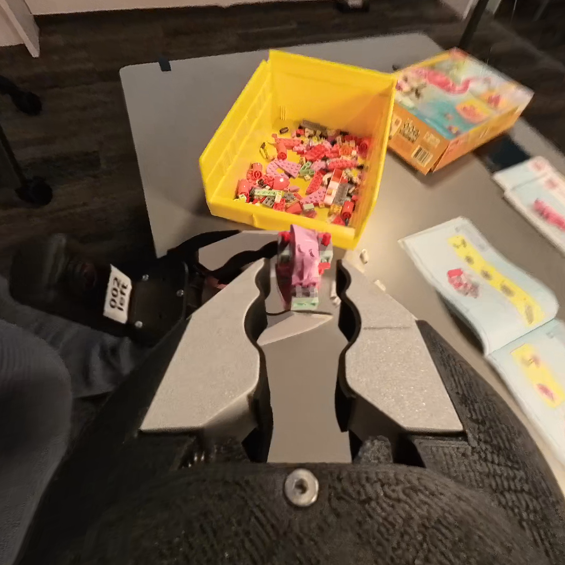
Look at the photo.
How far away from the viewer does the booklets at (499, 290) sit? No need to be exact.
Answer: Roughly 37 cm.
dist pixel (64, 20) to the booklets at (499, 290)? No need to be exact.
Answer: Roughly 313 cm.
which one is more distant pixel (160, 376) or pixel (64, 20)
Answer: Pixel (64, 20).
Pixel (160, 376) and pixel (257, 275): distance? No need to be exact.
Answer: Roughly 6 cm.
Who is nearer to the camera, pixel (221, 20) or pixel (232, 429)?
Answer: Pixel (232, 429).
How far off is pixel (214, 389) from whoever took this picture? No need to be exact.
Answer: Roughly 7 cm.
